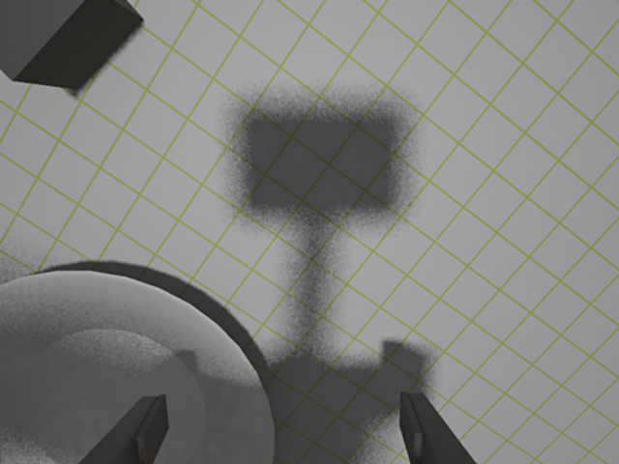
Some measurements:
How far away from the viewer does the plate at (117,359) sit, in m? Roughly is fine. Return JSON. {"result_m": 0.19}
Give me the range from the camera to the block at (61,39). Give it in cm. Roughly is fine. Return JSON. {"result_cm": 13}
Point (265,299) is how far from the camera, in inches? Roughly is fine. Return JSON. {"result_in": 8}
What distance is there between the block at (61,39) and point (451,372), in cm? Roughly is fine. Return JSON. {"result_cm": 20}
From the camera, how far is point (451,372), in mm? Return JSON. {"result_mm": 201}
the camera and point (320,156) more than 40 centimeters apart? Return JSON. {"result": false}
